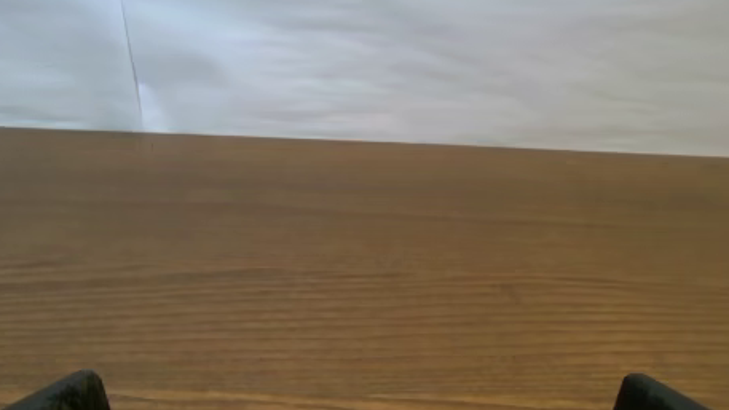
(1) How far does the spot at (493, 74) lie from the point of view of this shot?
Solution: Maybe 23.7 inches.
(2) what depth is the spot at (413, 300) at
Solution: 15.3 inches.
(3) distance the spot at (606, 185) and the spot at (43, 243)
Solution: It's about 21.8 inches.
(4) Which one's nearer, the spot at (43, 243) or the spot at (219, 80)?
Solution: The spot at (43, 243) is nearer the lens.
(5) If you measured from the camera, would the spot at (283, 3) or the spot at (452, 307) be closer?
Solution: The spot at (452, 307) is closer.
